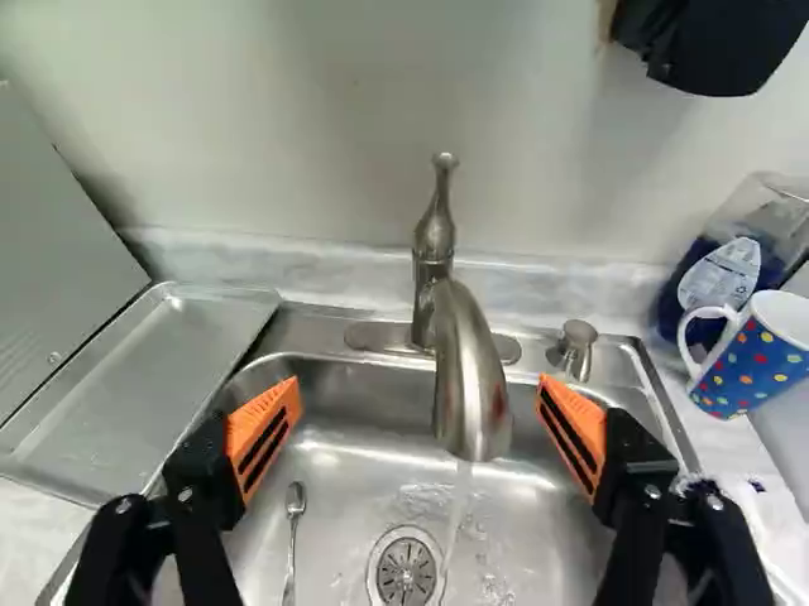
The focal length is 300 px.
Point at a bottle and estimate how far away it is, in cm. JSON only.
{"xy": [724, 272], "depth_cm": 32.5}
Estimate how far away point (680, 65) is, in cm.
20.9
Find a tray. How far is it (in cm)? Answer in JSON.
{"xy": [125, 392], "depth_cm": 39.4}
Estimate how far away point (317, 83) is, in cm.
32.8
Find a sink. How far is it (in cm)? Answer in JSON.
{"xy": [360, 404], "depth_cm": 48.4}
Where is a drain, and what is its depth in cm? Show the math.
Pixel: (407, 571)
Edges: (368, 565), (443, 565)
Span in the image = 443 - 368 = 75 px
True span: about 10.9 cm
Distance from the camera = focal length * true span / span in the image = 300 * 10.9 / 75 = 43.6 cm
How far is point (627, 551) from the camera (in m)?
0.09
